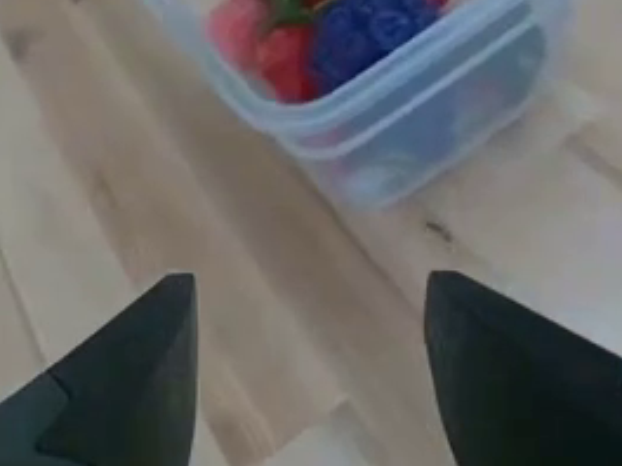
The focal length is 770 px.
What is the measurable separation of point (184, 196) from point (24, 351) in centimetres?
8.8

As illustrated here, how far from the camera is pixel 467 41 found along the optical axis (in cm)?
20.5

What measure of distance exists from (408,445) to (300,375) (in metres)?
0.042

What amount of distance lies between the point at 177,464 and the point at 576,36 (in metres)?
0.252

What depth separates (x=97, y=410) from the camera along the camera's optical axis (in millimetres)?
66

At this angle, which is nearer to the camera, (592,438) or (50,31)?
(592,438)

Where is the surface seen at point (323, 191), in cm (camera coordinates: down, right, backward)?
(-1.6, 0.4, -29.0)

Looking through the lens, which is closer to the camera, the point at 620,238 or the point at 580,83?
the point at 620,238

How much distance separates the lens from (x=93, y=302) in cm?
29.7

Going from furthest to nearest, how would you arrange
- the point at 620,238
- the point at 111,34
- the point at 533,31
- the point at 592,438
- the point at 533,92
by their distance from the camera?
the point at 111,34 > the point at 533,92 > the point at 620,238 > the point at 533,31 > the point at 592,438

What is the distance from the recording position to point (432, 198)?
0.276 m

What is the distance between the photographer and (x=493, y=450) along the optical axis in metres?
0.088

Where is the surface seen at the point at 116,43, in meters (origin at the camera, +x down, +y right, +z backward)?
(-0.094, -0.096, -0.367)

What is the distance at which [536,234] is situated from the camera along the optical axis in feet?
0.851

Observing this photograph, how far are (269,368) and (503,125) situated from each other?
0.390ft

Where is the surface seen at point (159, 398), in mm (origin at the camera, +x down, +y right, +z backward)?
(17, -16, -79)

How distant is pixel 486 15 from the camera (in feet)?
0.660

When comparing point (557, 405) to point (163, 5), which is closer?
point (557, 405)

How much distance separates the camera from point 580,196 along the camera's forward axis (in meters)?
0.261

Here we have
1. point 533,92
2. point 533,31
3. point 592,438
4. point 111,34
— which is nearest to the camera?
point 592,438

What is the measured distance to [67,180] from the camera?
333mm

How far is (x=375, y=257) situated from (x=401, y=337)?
0.101 feet

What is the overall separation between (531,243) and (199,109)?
0.496 feet
